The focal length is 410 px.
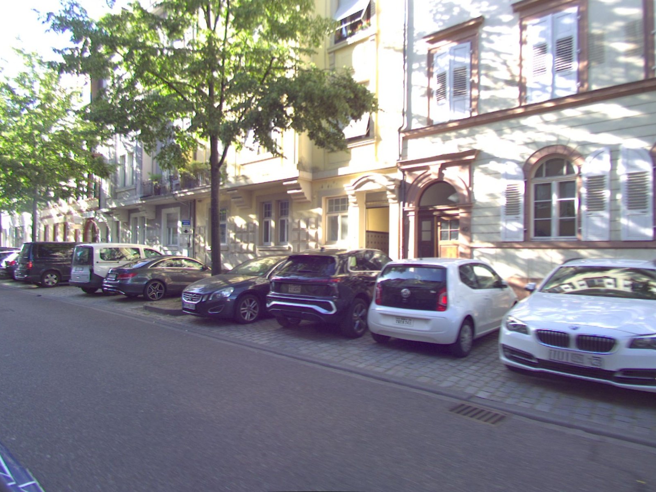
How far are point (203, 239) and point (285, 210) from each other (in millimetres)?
5586

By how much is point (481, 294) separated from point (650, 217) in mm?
5577

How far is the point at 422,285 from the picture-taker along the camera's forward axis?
6165 mm

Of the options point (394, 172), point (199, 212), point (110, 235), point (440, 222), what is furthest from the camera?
point (110, 235)

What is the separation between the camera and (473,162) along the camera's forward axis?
1185 cm

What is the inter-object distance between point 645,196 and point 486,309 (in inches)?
224

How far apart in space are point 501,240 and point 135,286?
34.9 feet

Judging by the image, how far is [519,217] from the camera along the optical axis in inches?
433

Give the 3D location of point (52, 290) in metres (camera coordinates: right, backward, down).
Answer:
(-11.00, -16.07, 1.74)

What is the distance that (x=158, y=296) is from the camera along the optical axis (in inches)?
500

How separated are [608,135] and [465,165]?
11.2 ft

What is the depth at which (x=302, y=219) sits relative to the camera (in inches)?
638

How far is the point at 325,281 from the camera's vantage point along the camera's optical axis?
717cm

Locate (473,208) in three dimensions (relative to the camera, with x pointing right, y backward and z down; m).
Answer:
(4.17, -11.82, -1.03)

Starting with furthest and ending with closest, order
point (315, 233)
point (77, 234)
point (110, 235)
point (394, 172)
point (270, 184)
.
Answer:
point (77, 234) → point (110, 235) → point (270, 184) → point (315, 233) → point (394, 172)

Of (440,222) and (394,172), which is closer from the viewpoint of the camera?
(440,222)

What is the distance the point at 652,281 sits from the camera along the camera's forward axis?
6255mm

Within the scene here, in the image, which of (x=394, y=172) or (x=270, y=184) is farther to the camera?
(x=270, y=184)

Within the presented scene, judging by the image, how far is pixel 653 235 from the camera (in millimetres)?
9204

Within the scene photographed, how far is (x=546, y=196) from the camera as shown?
425 inches

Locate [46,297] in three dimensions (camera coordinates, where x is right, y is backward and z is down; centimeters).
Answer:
(-990, -1416, 175)

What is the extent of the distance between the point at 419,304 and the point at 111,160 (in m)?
26.2

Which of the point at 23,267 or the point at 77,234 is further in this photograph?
the point at 77,234
